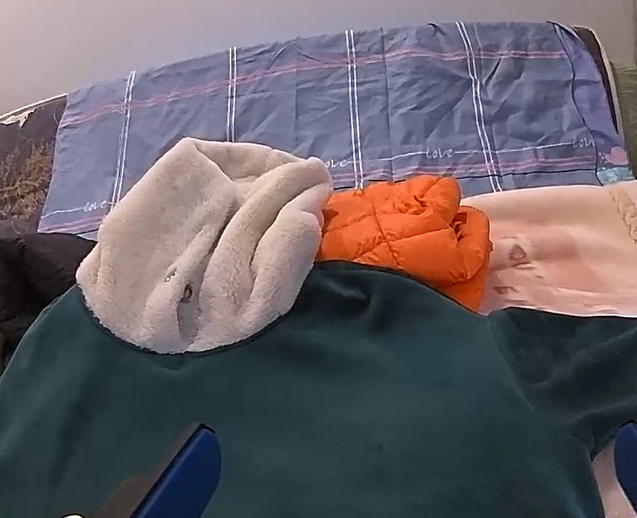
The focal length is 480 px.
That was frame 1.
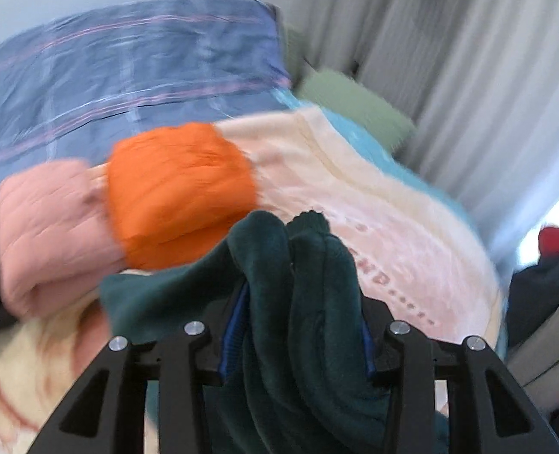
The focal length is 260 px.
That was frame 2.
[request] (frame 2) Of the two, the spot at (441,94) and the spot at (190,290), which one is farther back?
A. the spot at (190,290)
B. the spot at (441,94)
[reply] B.
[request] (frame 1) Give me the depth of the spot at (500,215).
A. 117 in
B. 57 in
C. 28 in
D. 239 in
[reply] C.
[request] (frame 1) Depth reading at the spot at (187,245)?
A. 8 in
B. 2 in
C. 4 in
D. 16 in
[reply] D.
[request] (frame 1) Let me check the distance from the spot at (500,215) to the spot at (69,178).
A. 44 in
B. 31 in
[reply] A.
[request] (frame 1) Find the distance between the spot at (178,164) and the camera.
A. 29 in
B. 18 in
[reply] B.
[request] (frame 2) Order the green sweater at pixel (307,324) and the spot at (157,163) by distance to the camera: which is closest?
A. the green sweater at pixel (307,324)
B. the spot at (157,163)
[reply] A.
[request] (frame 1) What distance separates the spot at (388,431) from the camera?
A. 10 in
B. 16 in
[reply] A.
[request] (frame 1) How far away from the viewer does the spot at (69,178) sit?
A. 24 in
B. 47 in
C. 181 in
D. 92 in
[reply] B.
